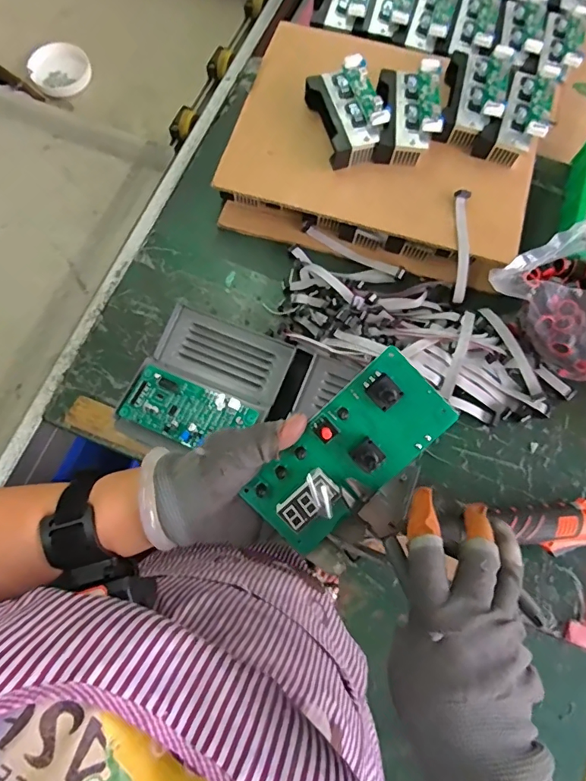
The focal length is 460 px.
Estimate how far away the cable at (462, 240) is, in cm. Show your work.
Opposite edges: (462, 190), (460, 304)
Physical size ≈ 14.4 cm
Size in the image = √((462 − 460)² + (304 − 190)²) = 114 px
Depth = focal length × physical size ÷ size in the image = 460 × 14.4 ÷ 114 = 58.1 cm
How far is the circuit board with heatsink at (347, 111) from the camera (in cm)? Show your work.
Opposite edges: (332, 73), (368, 161)
Physical size ≈ 12.4 cm
Size in the image = √((368 − 332)² + (161 − 73)²) = 95 px
Depth = focal length × physical size ÷ size in the image = 460 × 12.4 ÷ 95 = 60.0 cm
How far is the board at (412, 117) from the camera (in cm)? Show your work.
Opposite edges: (421, 60), (414, 165)
Physical size ≈ 13.7 cm
Size in the image = √((421 − 414)² + (165 − 60)²) = 105 px
Depth = focal length × physical size ÷ size in the image = 460 × 13.7 ÷ 105 = 60.0 cm
